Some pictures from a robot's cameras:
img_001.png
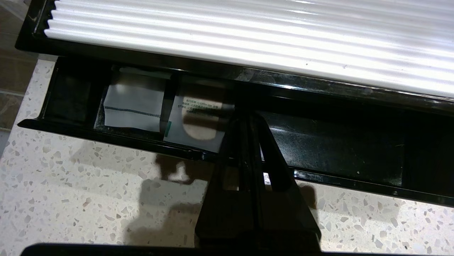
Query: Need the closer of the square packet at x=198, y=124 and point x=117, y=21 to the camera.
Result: point x=117, y=21
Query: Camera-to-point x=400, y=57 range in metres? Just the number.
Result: 0.093
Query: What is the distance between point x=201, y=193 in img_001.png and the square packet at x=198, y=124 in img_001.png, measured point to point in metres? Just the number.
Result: 0.045
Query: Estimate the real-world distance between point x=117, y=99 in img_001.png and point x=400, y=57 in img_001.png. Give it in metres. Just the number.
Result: 0.151
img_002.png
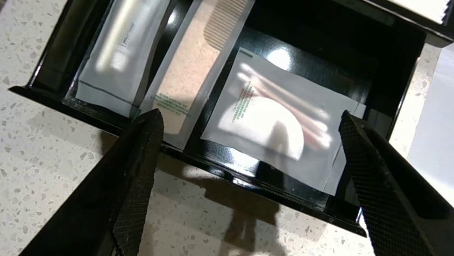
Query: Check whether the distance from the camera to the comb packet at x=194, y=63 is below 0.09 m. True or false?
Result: false
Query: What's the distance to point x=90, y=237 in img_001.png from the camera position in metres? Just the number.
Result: 0.150
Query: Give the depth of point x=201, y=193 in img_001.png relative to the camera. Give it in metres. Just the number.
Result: 0.152
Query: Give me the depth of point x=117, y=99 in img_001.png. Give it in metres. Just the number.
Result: 0.147
